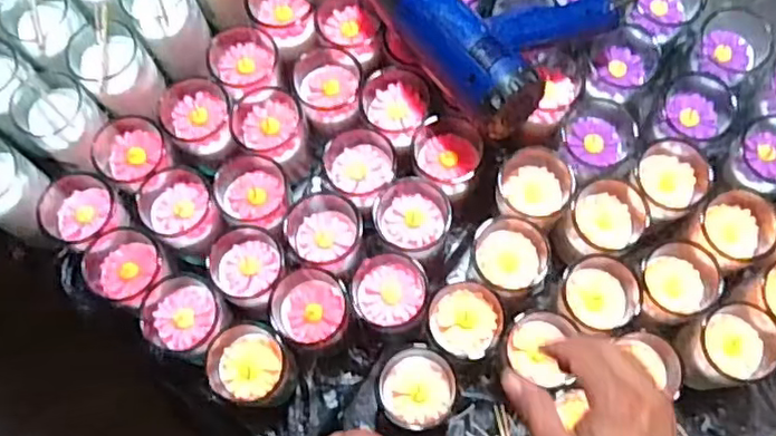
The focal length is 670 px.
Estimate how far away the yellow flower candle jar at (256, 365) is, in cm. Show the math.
Opposite edges: (204, 365), (294, 365)
Actual size ≈ 8.6 cm
Size in pixels = 294 - 204 = 90 px
Depth = focal length · actual size / size in pixels = 670 · 8.6 / 90 = 64.0 cm
